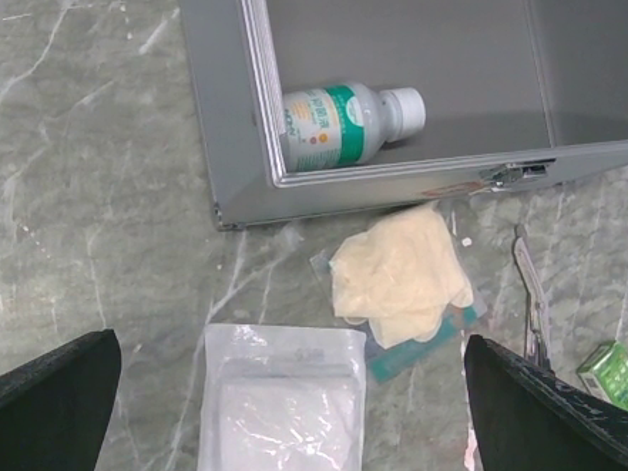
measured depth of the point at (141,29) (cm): 35.0
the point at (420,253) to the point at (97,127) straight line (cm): 20.0
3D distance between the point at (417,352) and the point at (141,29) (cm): 24.9
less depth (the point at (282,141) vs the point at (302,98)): point at (282,141)
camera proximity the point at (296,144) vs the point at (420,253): point at (296,144)
